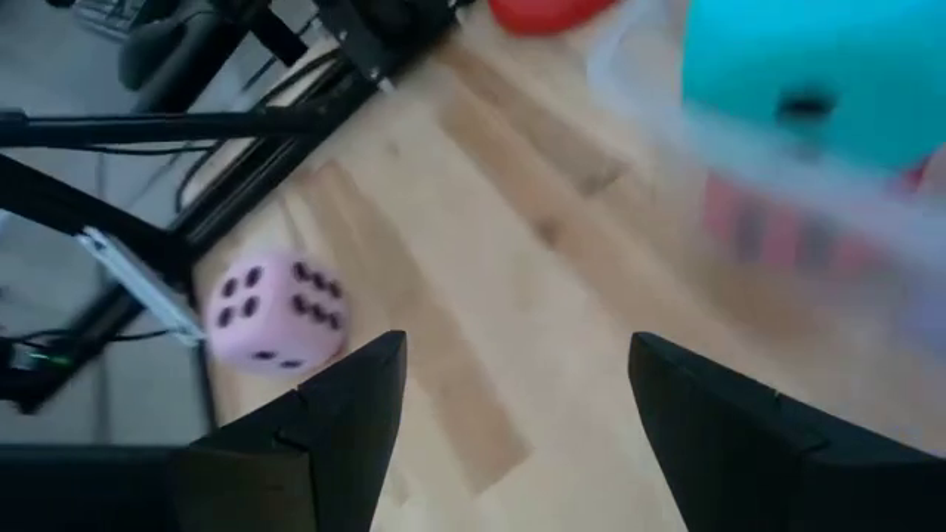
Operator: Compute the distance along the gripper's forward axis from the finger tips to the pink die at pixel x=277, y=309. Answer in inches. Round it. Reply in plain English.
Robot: The approach-axis offset between the TCP and the pink die at pixel x=277, y=309 is 8 in.
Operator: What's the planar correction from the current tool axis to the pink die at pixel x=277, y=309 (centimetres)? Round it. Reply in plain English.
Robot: The in-plane displacement from the gripper axis to the pink die at pixel x=277, y=309 amounts to 15 cm left and 9 cm down.
